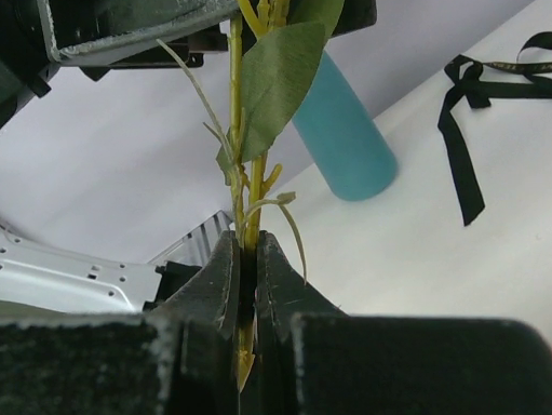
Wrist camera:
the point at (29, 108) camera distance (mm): 600
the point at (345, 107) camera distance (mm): 511
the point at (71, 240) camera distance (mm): 725
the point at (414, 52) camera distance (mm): 709
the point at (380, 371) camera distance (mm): 32
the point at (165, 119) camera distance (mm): 658
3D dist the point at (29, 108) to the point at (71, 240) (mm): 240
